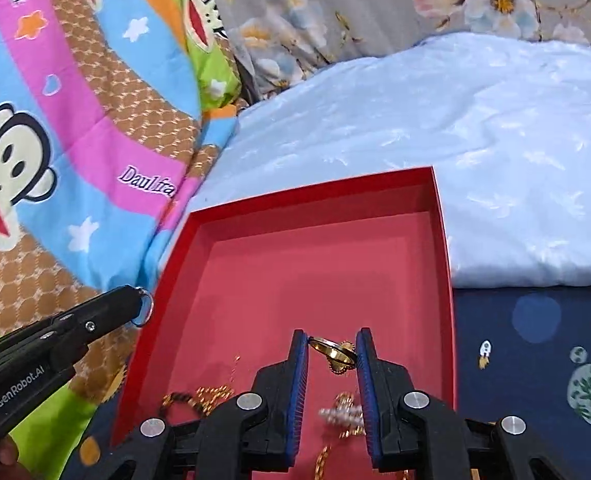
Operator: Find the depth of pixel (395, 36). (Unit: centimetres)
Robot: The camera is 76.6 cm from pixel (395, 36).
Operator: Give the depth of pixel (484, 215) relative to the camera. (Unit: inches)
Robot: Approximately 9.4 in.
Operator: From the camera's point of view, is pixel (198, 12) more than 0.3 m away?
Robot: Yep
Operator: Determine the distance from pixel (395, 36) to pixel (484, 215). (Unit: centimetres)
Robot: I'd say 79.4 cm.
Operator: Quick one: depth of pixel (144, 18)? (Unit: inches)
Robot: Close to 20.8 in.
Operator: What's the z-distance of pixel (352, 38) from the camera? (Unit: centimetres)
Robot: That's 81.3 cm.
